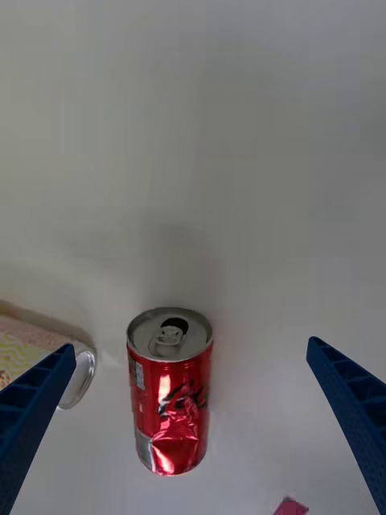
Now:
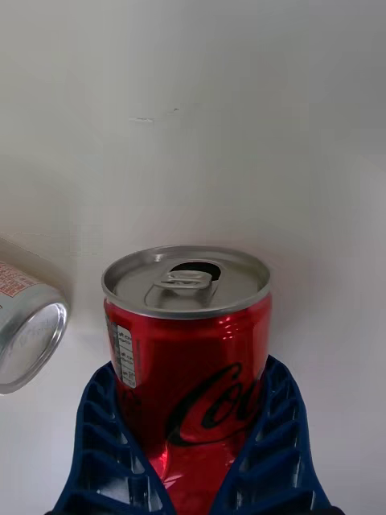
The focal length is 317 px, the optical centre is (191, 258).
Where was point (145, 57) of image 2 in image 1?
[101, 216]
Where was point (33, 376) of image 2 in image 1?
[80, 398]
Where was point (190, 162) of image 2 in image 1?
[137, 262]
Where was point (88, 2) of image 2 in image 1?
[69, 195]
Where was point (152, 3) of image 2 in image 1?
[97, 192]
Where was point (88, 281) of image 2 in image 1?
[102, 334]
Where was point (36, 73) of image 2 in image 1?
[51, 229]
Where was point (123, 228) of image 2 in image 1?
[113, 301]
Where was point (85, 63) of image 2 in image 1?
[73, 222]
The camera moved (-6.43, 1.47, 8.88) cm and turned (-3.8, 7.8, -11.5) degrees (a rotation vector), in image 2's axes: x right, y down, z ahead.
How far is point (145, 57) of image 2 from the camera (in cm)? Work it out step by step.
Match in image 1: (101, 216)
Lens distortion: small
Without the rotation = (101, 216) rotated by (3.8, -7.8, 11.5) degrees = (64, 169)
Shift in y = 169 - 57 = 112 px
Pixels from centre = 169 - 258 = -89 px
Depth = (focal length * move down - pixels from centre * move ahead) / shift = (317 * 1.47 - (-89) * 8.88) / 112 = (465.99 - (-790.32)) / 112 = 1256.31 / 112 = 11.2 cm
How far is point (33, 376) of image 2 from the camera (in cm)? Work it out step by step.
Match in image 1: (80, 398)
Lens distortion: small
Without the rotation = (80, 398) rotated by (3.8, -7.8, 11.5) degrees = (7, 352)
Shift in x = 7 - 33 = -26 px
Pixels from centre = 7 - 191 = -184 px
Depth = (focal length * move right - pixels from centre * move ahead) / shift = (317 * (-6.43) - (-184) * 8.88) / (-26) = (-2038.31 - (-1633.92)) / (-26) = -404.39 / (-26) = 15.6 cm
